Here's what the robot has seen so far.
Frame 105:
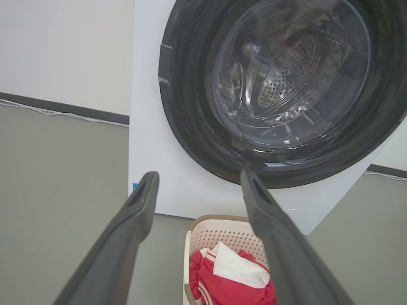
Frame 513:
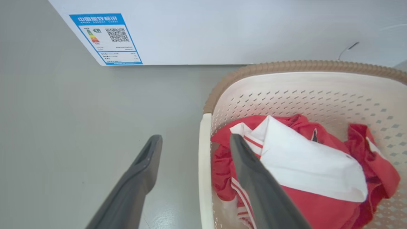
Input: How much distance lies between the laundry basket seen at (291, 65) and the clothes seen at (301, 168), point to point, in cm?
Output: Looks like 12.2cm.
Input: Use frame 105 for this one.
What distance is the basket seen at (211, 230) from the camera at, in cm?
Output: Roughly 54.6cm from the viewpoint.
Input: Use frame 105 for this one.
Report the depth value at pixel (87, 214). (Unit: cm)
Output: 61.5cm or so.
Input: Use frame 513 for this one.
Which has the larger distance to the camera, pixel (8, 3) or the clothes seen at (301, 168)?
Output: Pixel (8, 3) is further.
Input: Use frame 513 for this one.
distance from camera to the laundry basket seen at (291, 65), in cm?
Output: Looks like 20.3cm.
